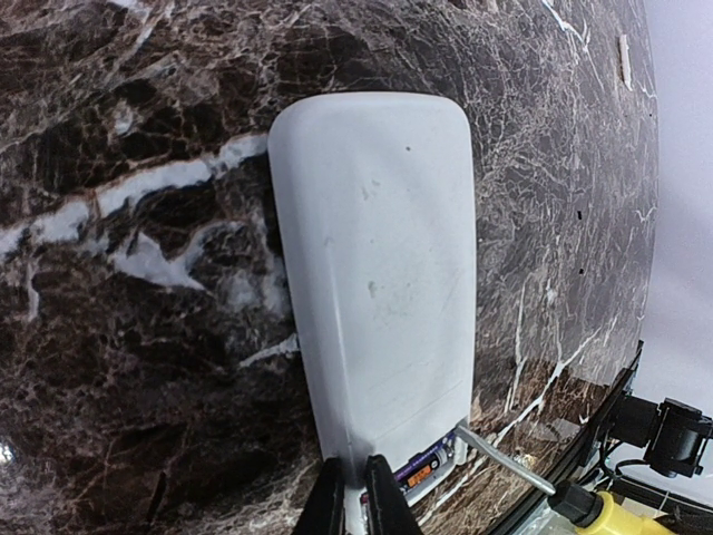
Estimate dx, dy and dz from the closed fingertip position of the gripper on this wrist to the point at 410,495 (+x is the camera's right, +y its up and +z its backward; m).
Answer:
(0.020, -0.026, -0.025)

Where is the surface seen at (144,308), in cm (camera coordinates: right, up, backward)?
(-4.1, -0.8, -7.0)

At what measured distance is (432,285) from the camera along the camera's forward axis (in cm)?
9.1

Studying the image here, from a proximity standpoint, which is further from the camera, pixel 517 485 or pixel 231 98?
pixel 517 485

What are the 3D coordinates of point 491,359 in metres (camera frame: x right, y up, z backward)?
(0.064, -0.040, -0.157)

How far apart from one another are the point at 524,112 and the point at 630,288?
32.7 cm

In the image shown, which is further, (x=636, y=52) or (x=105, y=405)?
(x=636, y=52)

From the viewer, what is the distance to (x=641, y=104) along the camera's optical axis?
0.32 m

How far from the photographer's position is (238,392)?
3.39 inches

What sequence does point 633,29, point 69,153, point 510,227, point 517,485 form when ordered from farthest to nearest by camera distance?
point 633,29, point 517,485, point 510,227, point 69,153

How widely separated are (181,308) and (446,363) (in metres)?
0.07

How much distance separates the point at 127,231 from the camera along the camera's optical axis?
6.6cm

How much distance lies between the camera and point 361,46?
91mm

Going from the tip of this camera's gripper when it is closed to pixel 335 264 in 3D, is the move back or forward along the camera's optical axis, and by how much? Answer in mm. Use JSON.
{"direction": "back", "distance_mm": 19}

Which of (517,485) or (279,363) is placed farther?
(517,485)

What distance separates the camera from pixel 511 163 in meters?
0.14

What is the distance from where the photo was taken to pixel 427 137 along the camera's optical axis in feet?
0.27

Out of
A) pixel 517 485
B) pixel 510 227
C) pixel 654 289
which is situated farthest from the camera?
pixel 654 289

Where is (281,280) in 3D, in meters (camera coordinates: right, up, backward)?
(-0.015, -0.003, -0.089)

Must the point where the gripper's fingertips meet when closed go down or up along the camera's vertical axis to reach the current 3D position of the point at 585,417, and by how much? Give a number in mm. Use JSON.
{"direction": "down", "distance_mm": 96}

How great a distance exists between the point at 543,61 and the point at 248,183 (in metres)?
0.16

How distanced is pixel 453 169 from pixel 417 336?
4.2 cm

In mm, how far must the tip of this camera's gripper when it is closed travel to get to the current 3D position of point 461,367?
43

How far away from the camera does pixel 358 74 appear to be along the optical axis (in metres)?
0.09

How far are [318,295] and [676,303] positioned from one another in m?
0.68

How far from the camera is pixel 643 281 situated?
41.2cm

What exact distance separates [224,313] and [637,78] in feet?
1.58
